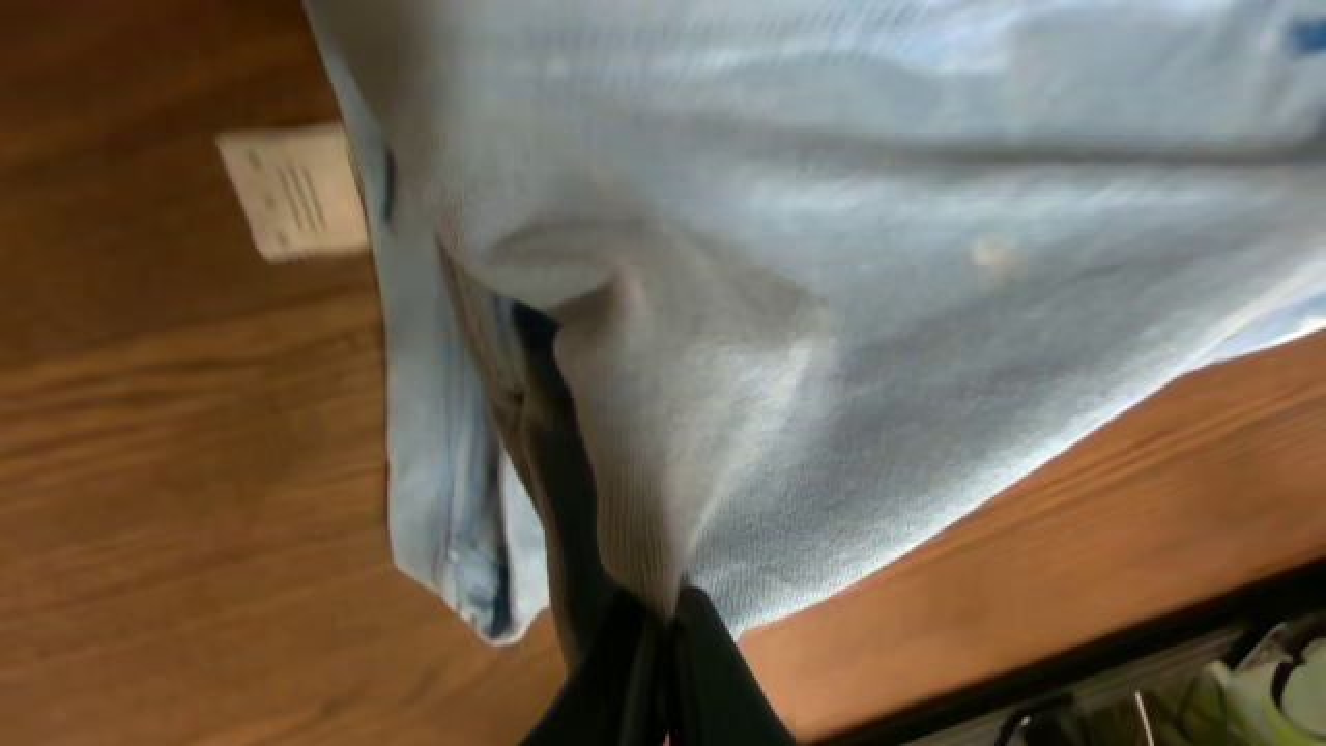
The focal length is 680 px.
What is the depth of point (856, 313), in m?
0.197
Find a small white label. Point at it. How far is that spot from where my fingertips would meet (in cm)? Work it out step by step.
Where the fingertips would meet: pixel (659, 613), depth ≈ 9.5 cm
Small white label: pixel (286, 164), depth ≈ 13.6 cm
Forward = object depth - fingertip depth = 13.6 - 9.5 = 4.1 cm
Right of the fingertips ≈ -7.6 cm
Down from the fingertips ≈ -7.6 cm
Total distance = sqrt(forward^2 + right^2 + down^2) = sqrt(4.1^2 + (-7.6)^2 + (-7.6)^2) = 11.5 cm
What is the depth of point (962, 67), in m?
0.167
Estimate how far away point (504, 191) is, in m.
0.145
